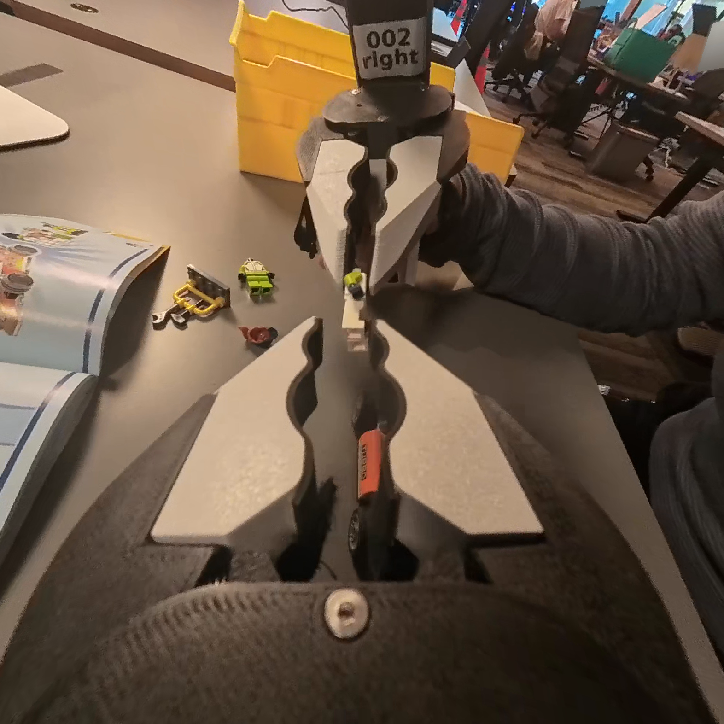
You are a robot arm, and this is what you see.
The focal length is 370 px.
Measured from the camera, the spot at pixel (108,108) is 38 centimeters away.
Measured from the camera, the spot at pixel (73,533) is 7 centimeters away.
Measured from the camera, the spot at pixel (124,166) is 31 centimeters away.
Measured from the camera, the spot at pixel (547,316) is 35 centimeters away.
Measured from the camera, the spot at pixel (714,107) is 370 centimeters away.
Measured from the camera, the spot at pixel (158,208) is 29 centimeters away.
